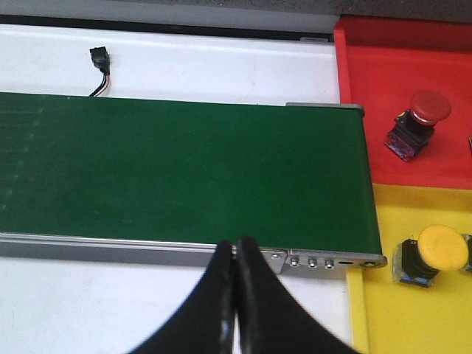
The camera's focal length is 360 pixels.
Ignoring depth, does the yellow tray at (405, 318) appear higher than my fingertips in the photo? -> nope
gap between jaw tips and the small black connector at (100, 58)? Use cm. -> approximately 43.6 centimetres
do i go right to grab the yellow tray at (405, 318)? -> yep
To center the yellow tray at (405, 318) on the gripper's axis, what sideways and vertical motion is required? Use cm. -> right 15.1 centimetres; down 17.2 centimetres
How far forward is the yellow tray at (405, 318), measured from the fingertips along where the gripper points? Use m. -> approximately 0.165 metres
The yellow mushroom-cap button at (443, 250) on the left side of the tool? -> nope
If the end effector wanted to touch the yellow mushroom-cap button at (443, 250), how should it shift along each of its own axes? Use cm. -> right 15.9 centimetres; down 8.9 centimetres; forward 14.8 centimetres
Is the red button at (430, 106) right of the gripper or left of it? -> right
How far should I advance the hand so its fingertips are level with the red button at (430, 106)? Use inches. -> approximately 10.1 inches
